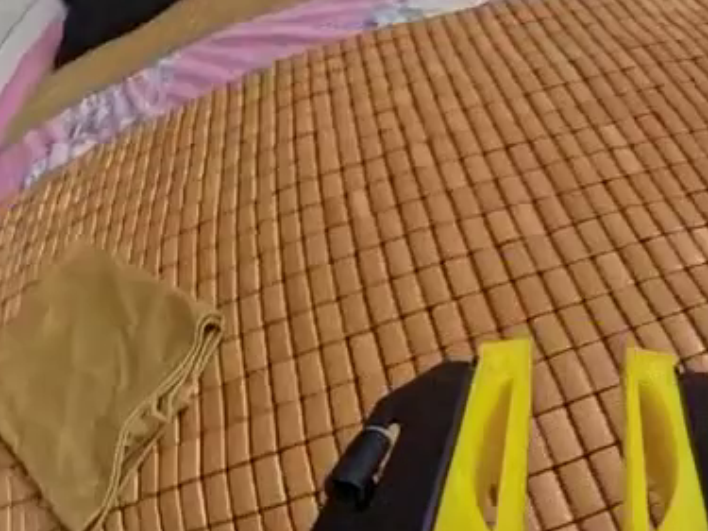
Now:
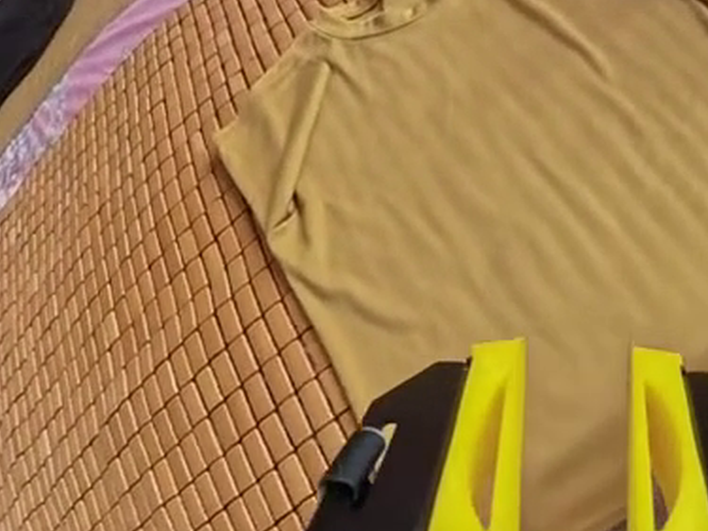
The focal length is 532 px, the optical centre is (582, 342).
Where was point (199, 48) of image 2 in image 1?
[367, 94]
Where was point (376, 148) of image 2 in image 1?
[605, 299]
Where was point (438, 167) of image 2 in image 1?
[681, 345]
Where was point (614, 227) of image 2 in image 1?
out of view
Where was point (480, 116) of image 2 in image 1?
out of view
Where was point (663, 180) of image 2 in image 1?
out of view
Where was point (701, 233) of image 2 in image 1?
out of view
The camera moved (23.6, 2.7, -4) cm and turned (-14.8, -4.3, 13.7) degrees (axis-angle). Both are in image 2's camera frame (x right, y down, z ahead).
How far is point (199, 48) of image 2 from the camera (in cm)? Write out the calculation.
Match in image 1: (367, 94)
Lens distortion: too large to triangulate
Estimated depth ≈ 58.5 cm
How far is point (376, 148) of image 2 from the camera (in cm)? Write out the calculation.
Match in image 1: (605, 299)
Lens distortion: too large to triangulate
Estimated depth ≈ 48.7 cm
